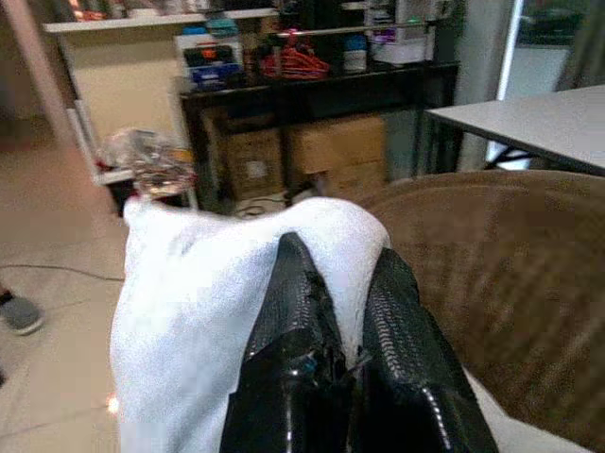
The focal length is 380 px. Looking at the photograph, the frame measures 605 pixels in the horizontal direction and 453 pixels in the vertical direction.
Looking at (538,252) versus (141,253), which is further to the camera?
(538,252)

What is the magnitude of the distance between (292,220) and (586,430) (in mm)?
510

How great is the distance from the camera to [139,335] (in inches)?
4.53

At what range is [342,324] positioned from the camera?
66mm

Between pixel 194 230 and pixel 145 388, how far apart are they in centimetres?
6.2

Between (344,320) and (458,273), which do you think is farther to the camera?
(458,273)

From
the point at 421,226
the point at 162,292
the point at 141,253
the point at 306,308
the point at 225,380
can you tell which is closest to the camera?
the point at 306,308

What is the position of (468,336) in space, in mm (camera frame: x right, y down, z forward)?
(254, 176, 585)

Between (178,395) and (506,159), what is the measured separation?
999mm

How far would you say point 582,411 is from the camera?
43.1 centimetres

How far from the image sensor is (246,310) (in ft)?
0.325

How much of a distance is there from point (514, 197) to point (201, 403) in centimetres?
58.3

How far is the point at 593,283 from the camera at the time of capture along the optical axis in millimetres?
455

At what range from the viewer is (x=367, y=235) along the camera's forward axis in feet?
0.275

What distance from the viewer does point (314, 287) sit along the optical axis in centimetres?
6.8

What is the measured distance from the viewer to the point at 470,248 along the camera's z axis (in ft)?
1.920

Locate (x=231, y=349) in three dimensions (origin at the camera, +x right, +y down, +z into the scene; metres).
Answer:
(-0.019, 0.033, 0.100)

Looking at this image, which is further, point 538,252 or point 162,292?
point 538,252

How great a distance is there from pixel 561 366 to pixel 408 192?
0.331 m

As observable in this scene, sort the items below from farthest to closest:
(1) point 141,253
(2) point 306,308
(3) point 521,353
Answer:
1. (3) point 521,353
2. (1) point 141,253
3. (2) point 306,308

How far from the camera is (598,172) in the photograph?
57.4cm

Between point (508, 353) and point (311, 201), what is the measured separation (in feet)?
1.780

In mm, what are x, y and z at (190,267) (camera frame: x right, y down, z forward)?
(-35, 14, 119)
